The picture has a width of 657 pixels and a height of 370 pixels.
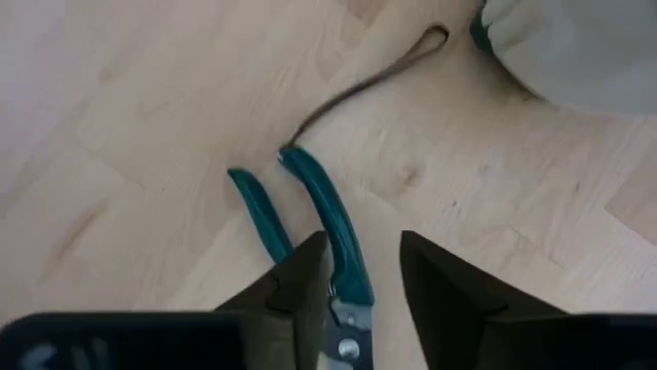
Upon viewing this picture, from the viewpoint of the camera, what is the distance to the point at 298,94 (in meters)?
0.193

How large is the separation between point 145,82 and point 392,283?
18.5cm

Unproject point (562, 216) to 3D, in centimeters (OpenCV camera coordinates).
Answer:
(14.6, 1.9, 20.7)

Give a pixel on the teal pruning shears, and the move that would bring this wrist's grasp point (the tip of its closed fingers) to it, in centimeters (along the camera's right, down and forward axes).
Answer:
(341, 228), offset (-0.5, 0.4, 7.1)

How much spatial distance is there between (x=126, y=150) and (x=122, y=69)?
46 mm

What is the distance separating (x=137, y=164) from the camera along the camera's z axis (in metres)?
0.187

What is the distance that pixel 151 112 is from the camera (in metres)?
0.187

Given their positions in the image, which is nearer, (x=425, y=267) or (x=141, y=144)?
(x=425, y=267)

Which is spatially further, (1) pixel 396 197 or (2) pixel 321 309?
(1) pixel 396 197

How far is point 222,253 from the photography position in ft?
0.627

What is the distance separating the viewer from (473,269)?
76 millimetres

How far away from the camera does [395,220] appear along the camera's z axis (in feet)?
0.654

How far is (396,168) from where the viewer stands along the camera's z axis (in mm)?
199

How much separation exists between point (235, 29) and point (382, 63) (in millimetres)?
88

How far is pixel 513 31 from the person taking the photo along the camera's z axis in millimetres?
167

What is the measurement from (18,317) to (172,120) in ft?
0.455

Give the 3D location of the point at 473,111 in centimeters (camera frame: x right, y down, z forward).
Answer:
(8.8, -4.6, 20.2)

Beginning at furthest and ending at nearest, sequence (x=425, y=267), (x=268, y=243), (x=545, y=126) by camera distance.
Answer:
(x=545, y=126)
(x=268, y=243)
(x=425, y=267)
